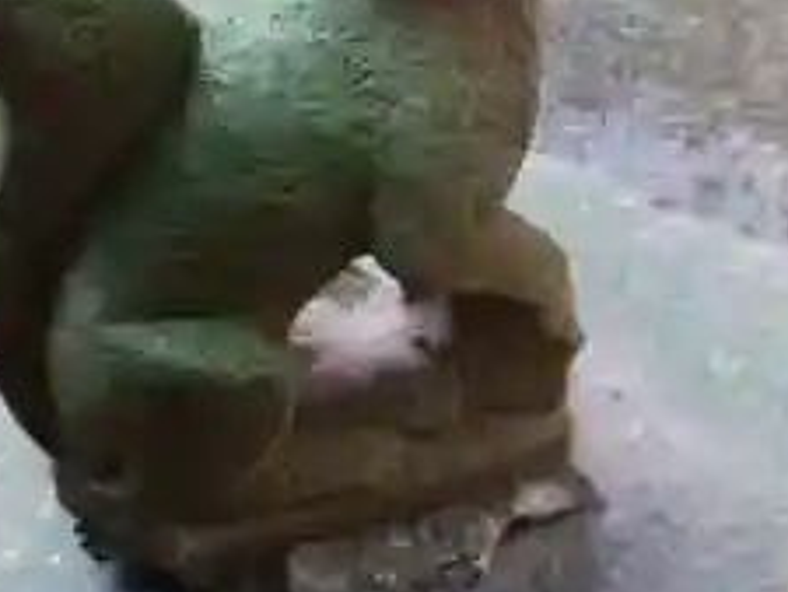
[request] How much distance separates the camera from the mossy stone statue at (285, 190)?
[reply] about 107.1 cm
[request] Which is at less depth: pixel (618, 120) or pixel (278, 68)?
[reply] pixel (278, 68)
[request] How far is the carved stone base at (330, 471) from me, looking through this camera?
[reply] about 113.0 cm
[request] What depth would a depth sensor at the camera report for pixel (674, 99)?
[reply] about 146.8 cm
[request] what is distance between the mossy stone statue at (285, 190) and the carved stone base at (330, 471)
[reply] about 11.0 cm
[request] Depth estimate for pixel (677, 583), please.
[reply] about 117.0 cm
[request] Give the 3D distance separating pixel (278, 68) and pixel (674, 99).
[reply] about 41.4 cm
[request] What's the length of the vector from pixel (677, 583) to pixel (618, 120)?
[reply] about 34.8 cm
